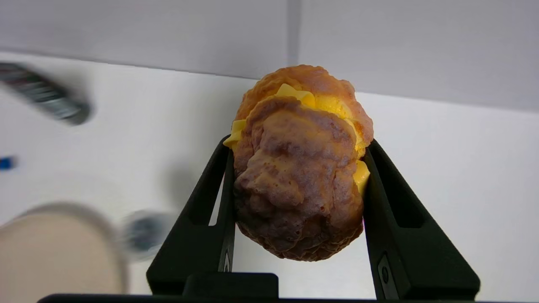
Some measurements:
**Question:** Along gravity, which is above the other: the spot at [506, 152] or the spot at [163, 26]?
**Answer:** It's the spot at [163, 26].

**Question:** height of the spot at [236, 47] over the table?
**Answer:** Its height is 3.0 inches.

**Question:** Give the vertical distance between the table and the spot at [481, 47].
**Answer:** It's 4.8 inches up.

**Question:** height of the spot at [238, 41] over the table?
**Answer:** It's 3.5 inches up.

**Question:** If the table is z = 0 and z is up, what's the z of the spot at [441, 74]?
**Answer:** Its height is 2.6 inches.

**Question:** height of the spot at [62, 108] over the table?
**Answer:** Its height is 2.4 inches.

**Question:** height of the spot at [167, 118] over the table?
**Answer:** Its height is 0.0 inches.

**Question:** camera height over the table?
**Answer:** The camera is at 14.5 inches.

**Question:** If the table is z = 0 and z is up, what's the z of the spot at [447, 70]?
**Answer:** It's 3.0 inches up.

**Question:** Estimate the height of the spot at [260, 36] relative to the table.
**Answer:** Its height is 4.0 inches.

